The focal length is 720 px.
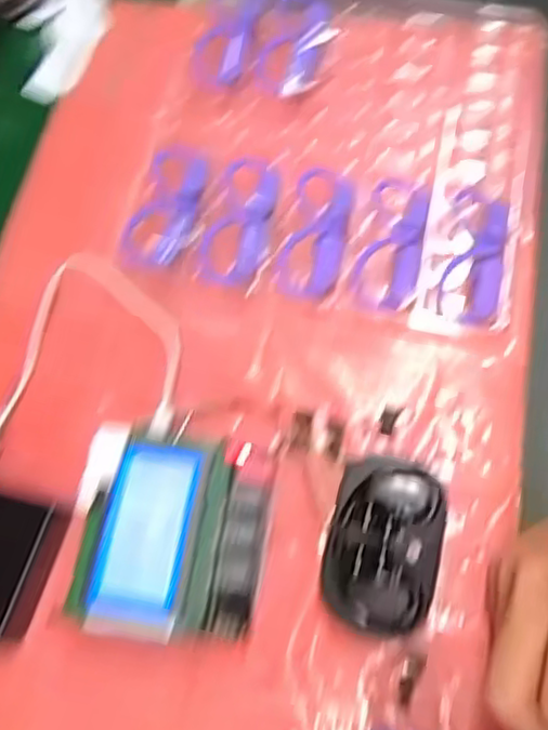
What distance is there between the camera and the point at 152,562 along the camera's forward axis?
0.38 m

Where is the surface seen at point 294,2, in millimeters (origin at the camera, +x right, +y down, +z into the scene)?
(14, -259, 488)

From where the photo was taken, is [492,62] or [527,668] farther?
[492,62]

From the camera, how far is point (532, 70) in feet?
1.53

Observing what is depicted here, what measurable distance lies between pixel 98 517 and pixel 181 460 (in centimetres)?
4.8

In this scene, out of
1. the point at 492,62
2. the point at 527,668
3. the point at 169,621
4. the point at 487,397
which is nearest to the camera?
the point at 527,668

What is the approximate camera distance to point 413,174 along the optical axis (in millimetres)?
455

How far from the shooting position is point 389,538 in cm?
38.3

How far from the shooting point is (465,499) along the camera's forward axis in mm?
409

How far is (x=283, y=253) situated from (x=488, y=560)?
0.21 meters

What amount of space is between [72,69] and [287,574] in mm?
387

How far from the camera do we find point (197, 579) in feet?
1.26

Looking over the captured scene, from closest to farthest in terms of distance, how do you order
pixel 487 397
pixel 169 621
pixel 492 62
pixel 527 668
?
pixel 527 668
pixel 169 621
pixel 487 397
pixel 492 62

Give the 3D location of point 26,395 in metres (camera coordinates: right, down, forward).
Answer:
(-0.143, 0.015, 0.450)

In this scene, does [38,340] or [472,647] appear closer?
[472,647]

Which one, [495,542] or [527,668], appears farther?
[495,542]

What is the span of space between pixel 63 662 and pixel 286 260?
243mm

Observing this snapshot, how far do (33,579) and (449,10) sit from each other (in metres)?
0.44

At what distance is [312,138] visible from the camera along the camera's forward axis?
0.47 metres

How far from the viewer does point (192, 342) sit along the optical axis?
45.1 cm

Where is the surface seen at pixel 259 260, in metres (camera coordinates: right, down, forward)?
(-0.008, -0.064, 0.435)

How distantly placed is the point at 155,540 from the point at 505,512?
0.610ft

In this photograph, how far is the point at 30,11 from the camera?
55.7cm
